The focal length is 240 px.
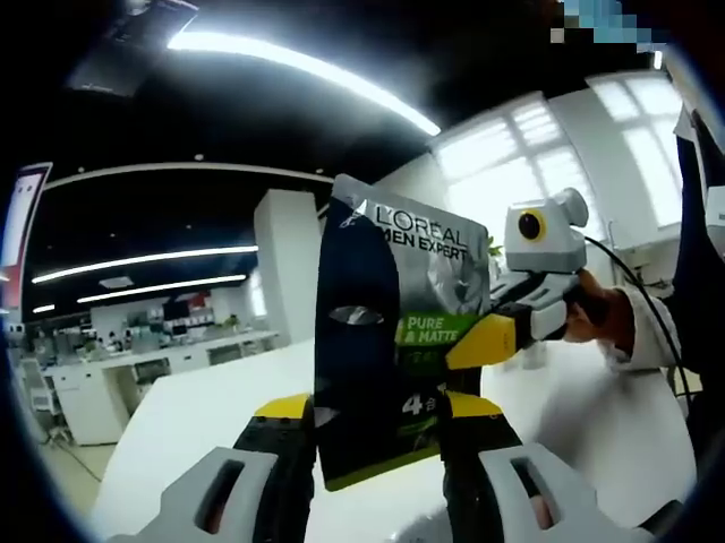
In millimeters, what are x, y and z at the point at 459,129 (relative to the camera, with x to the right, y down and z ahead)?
(1042, -1914, 2339)

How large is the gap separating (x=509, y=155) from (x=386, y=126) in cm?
139.9

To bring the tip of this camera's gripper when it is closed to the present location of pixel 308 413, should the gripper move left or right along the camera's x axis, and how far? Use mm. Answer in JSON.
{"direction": "left", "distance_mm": 26}

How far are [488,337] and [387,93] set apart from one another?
220.0 cm

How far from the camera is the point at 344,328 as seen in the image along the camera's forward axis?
104mm

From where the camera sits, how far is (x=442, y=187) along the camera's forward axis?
103.48 inches

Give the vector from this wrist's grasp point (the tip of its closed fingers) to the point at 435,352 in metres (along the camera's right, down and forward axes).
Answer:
(0.037, -0.014, 0.002)

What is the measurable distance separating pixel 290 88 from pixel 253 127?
562mm

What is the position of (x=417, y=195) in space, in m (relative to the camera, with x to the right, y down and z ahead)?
(0.555, -1.161, 2.873)

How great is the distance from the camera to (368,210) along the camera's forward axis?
112 millimetres

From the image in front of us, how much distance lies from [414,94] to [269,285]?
2.84 metres

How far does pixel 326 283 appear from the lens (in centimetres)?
10.1

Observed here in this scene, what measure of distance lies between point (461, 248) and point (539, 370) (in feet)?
0.80

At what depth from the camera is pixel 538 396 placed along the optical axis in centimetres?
19.6

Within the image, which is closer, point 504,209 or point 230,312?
point 504,209

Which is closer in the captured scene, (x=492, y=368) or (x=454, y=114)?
(x=492, y=368)

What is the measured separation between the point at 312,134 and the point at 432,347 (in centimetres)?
269.2

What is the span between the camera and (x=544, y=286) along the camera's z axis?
0.15m

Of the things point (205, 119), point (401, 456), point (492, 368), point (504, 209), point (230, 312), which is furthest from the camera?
point (230, 312)

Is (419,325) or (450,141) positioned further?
(450,141)

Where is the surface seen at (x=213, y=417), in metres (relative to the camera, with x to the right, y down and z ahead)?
(-0.267, 0.219, 0.289)

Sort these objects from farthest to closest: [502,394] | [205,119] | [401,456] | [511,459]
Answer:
1. [205,119]
2. [502,394]
3. [401,456]
4. [511,459]

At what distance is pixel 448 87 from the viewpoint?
1.77 meters

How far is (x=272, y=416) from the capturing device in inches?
3.12

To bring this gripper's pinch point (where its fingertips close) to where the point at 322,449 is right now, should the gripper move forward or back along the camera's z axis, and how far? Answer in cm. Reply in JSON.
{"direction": "back", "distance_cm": 3.3}

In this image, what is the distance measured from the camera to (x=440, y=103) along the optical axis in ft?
6.60

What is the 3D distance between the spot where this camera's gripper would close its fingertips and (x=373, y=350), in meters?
0.03
